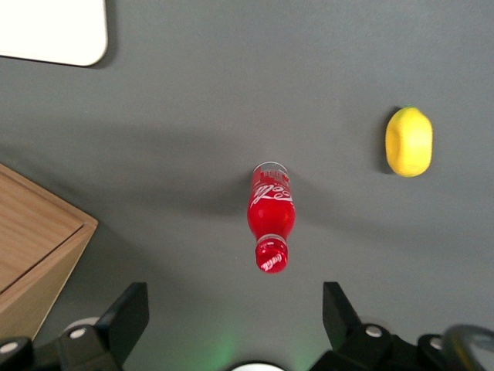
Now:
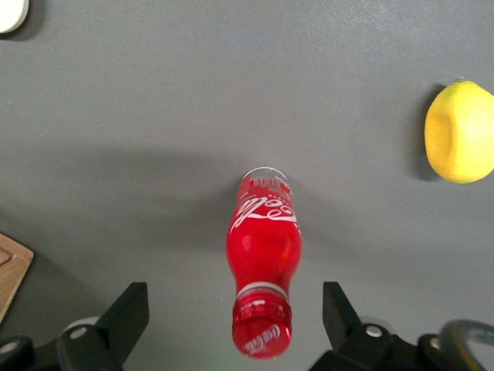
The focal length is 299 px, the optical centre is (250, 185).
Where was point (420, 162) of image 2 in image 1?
[382, 161]
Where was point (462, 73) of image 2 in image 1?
[411, 100]
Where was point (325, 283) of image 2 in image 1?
on the gripper
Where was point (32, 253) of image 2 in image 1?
[96, 221]
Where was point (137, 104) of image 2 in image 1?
[180, 115]
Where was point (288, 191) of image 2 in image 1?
[287, 180]
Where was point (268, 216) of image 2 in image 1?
[275, 197]
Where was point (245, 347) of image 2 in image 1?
[263, 266]
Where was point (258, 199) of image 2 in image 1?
[268, 186]
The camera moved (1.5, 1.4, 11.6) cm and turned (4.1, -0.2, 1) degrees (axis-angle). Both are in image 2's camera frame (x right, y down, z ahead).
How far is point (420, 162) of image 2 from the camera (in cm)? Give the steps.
Match in image 1: (382, 161)
Lens distortion: small
With the camera's turn undone = (382, 161) rotated by (-4.1, 0.2, -1) degrees = (383, 180)
Disparity in x = 383 − 420 = -37 px
Pixels from centre = 383 − 250 = 133 px
Depth = (focal length × move right − pixels from centre × move ahead) ÷ disparity = (299 × 1.5 − 133 × 11.6) ÷ (-37) = (448.5 − 1542.8) ÷ (-37) = -1094.3 ÷ (-37) = 29.6 cm
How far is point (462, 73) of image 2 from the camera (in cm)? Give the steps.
Match in image 1: (411, 100)
Lens distortion: small
With the camera's turn undone = (411, 100) rotated by (-4.1, 0.2, -1) degrees = (408, 120)
Disparity in x = 408 − 462 = -54 px
Pixels from centre = 408 − 250 = 158 px
Depth = (focal length × move right − pixels from centre × move ahead) ÷ disparity = (299 × 1.5 − 158 × 11.6) ÷ (-54) = (448.5 − 1832.8) ÷ (-54) = -1384.3 ÷ (-54) = 25.6 cm
